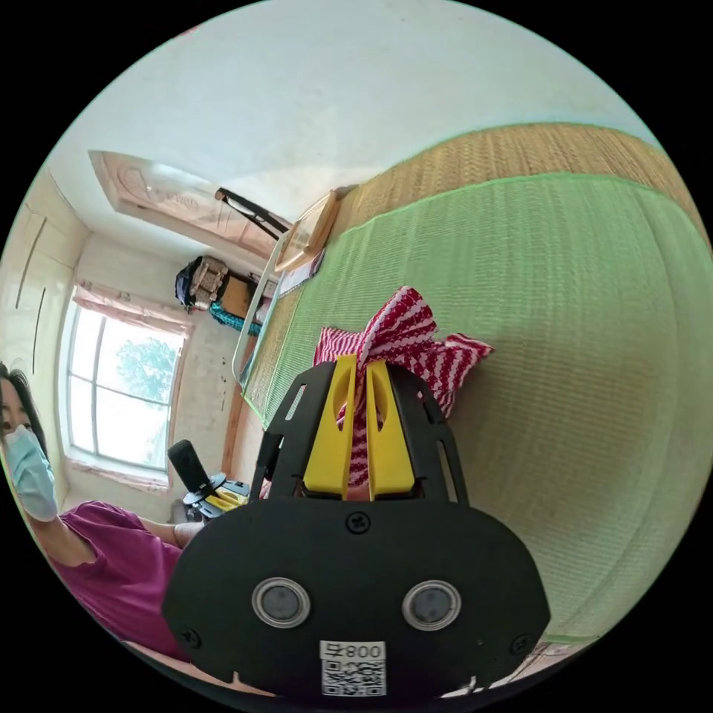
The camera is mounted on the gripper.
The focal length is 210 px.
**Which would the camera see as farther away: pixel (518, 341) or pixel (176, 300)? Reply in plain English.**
Pixel (176, 300) lies farther out.

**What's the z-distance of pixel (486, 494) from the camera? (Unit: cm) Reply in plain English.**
That's 23.8cm.

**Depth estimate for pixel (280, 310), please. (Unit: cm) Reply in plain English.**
About 103.2cm.

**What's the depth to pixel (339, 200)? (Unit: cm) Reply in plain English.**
Somewhere near 89.3cm.

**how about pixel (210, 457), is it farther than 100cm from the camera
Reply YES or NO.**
YES.

